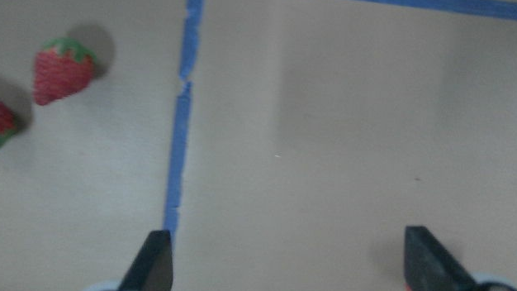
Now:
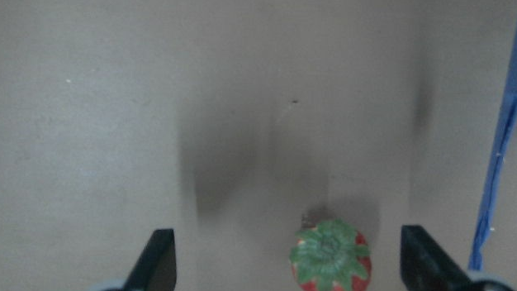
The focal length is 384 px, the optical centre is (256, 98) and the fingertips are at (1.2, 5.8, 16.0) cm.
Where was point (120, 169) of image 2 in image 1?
[333, 224]
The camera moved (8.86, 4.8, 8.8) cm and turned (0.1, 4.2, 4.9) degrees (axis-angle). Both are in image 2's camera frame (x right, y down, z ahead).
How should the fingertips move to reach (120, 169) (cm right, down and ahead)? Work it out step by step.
Match in image 1: (333, 224)
Lens distortion: small
Corrected for the turn = (333, 224) rotated by (-0.1, -4.2, -4.9) degrees = (314, 217)
Shift in x = 314 - 120 = 194 px
Pixels from centre = 314 - 256 = 58 px
Depth = (focal length * move right - pixels from centre * move ahead) / shift = (384 * 8.86 - 58 * 8.8) / 194 = (3402.24 - 510.4) / 194 = 2891.84 / 194 = 14.9 cm
Right of the camera = (x - centre x) * depth / focal length = (120 - 256) * 14.9 / 384 = -5.3 cm
Down from the camera = (y - centre y) * depth / focal length = (169 - 98) * 14.9 / 384 = 2.8 cm
Offset = (right, down, depth) - fingertips = (-5.3, 2.8, 14.9) - (1.2, 5.8, 16.0) = (-6.5, -3.0, -1.1) cm
Between the fingers? no
